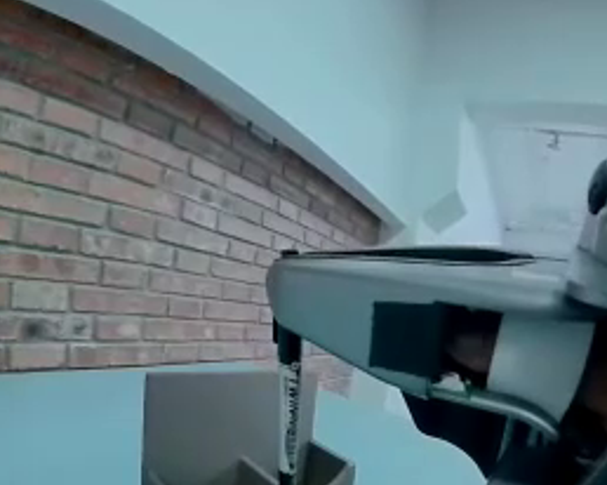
How far does the pen holder at pixel (201, 457) lie from the point of view of this shot in cm? Tell me briefly.
Roughly 18.8 cm.
Find the distance between the point at (349, 147) and the camera. In cm, please. Tell me briefly.
It's roughly 123.4 cm from the lens.
how much further is the point at (347, 50) than the point at (222, 295) from the cam
In cm, please. Tell me briefly.
The gap is 29.1 cm.
Distance from the point at (92, 370) to the pen holder at pixel (201, 457) in cm? Tell me briefly.
That's roughly 54.7 cm.
Less than 80 cm from the camera: is that where the point at (521, 97) is? (Y/N)
N
Is it the point at (92, 74) or the point at (252, 170) that's farther from the camera? Tell me briefly.
Farther: the point at (252, 170)
From the camera's point of view, is the point at (92, 370) more than 80 cm away? (Y/N)
N
